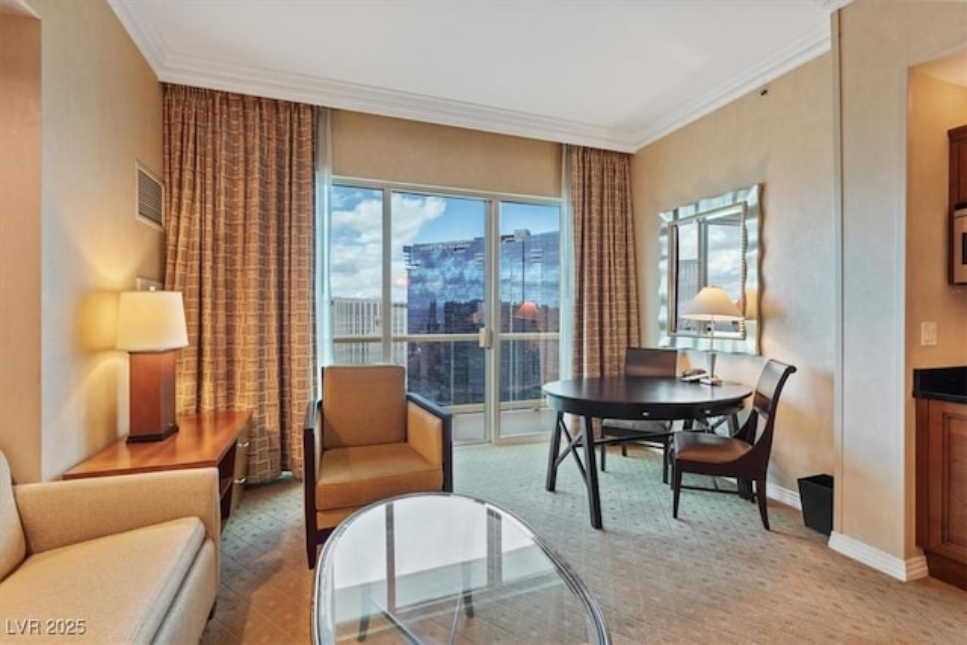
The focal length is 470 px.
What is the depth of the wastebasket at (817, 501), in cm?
261.7
